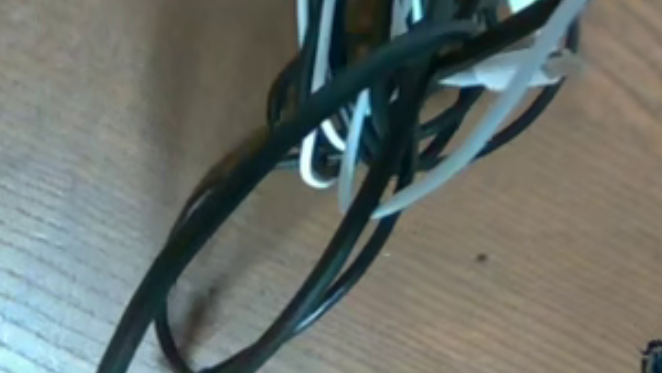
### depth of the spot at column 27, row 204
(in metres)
0.234 metres

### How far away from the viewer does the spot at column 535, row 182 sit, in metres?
0.280 metres

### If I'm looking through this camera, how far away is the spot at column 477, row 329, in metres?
0.278 metres

